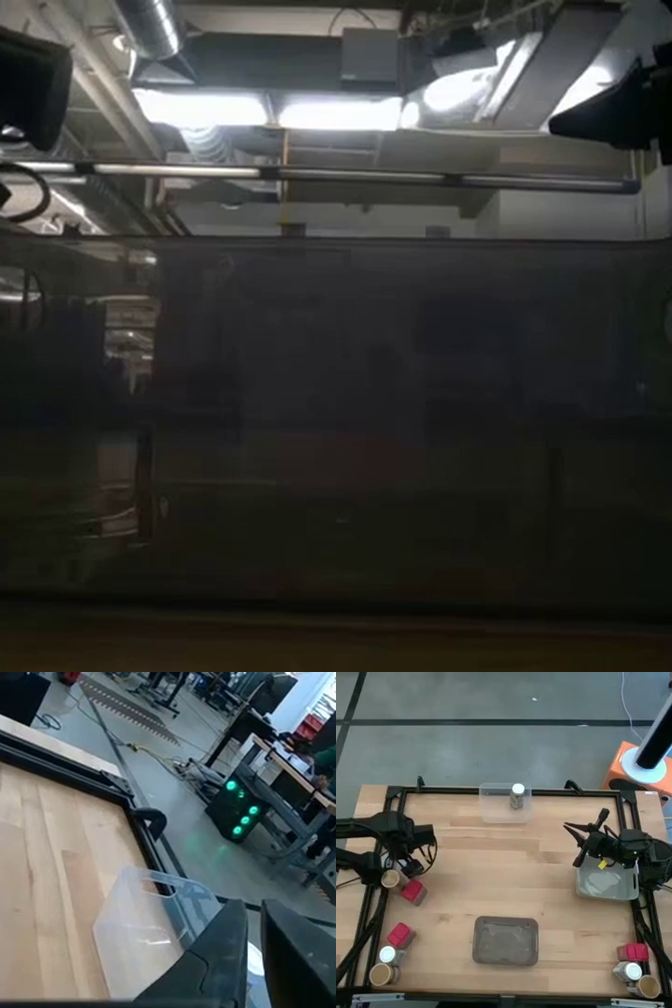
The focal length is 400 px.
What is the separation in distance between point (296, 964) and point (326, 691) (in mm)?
5224

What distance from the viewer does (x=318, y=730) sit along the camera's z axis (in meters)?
3.686

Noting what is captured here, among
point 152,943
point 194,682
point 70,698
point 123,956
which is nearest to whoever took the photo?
point 123,956

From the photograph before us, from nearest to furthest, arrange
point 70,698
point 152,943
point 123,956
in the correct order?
point 123,956, point 152,943, point 70,698

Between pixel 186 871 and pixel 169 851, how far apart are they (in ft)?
0.642

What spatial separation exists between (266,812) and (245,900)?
1.023 metres

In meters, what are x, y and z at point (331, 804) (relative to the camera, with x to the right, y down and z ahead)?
(1.321, -0.282, 3.106)

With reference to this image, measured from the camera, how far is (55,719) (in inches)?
135.94

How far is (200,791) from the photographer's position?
4.220 meters

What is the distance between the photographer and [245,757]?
12.301 feet

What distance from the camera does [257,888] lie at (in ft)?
10.102

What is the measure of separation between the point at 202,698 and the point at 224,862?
316.5 cm

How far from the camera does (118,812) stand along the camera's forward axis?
748 mm

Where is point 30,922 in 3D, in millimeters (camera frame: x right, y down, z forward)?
(-140, 85, 422)

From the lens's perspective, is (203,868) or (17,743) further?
(203,868)

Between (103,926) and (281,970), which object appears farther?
(103,926)

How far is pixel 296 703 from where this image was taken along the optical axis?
4.250m

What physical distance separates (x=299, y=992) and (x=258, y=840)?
390.3cm

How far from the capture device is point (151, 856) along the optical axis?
0.657 m

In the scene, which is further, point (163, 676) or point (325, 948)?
point (163, 676)

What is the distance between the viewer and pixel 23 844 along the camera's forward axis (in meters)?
0.519

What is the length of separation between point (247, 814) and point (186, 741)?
2133mm

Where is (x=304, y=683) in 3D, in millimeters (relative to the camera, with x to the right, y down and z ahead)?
(1510, -1721, 4300)
